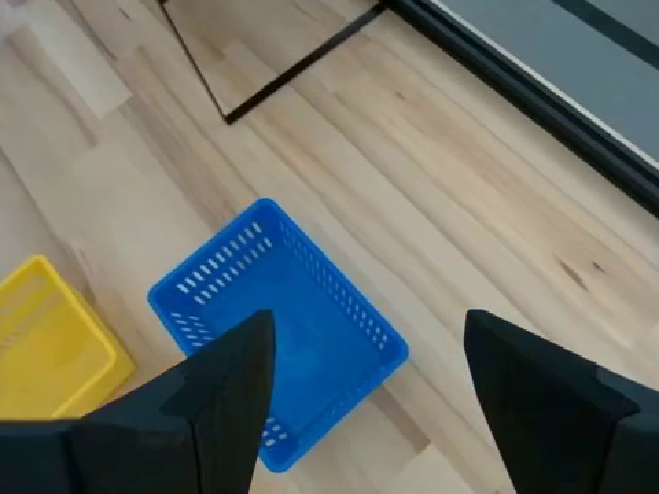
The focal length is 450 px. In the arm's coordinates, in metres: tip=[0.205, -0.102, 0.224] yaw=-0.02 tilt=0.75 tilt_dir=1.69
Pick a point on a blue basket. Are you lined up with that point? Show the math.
Blue basket: pixel (260, 268)
Where the gripper would land if it went straight down: (388, 393)
Error right in the picture ≈ -0.101 m
Error up in the picture ≈ 0.099 m
Picture right, in the arm's axes = (cos(yaw), sin(yaw)) = (cos(-0.02), sin(-0.02)) = (1.000, -0.020)
Picture up, in the arm's axes = (-sin(yaw), cos(yaw)) = (0.020, 1.000)
Move = error right * picture right + error up * picture up = -0.101 * (1.000, -0.020) + 0.099 * (0.020, 1.000) = (-0.099, 0.101) m
Target = tip + move = (0.205, -0.102) + (-0.099, 0.101) = (0.106, -0.001) m
Length of the move = sqrt((-0.099)^2 + 0.101^2) = 0.141 m
Lined up (within 0.02 m)? 0.141 >= 0.02, so no
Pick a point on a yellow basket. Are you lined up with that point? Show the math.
Yellow basket: pixel (28, 361)
Where the gripper would land if it went straight down: (388, 393)
Error right in the picture ≈ -0.295 m
Error up in the picture ≈ 0.026 m
Picture right, in the arm's axes = (cos(yaw), sin(yaw)) = (cos(-0.02), sin(-0.02)) = (1.000, -0.020)
Picture up, in the arm's axes = (-sin(yaw), cos(yaw)) = (0.020, 1.000)
Move = error right * picture right + error up * picture up = -0.295 * (1.000, -0.020) + 0.026 * (0.020, 1.000) = (-0.294, 0.032) m
Target = tip + move = (0.205, -0.102) + (-0.294, 0.032) = (-0.089, -0.070) m
Length of the move = sqrt((-0.294)^2 + 0.032^2) = 0.296 m
Lined up (within 0.02 m)? 0.296 >= 0.02, so no
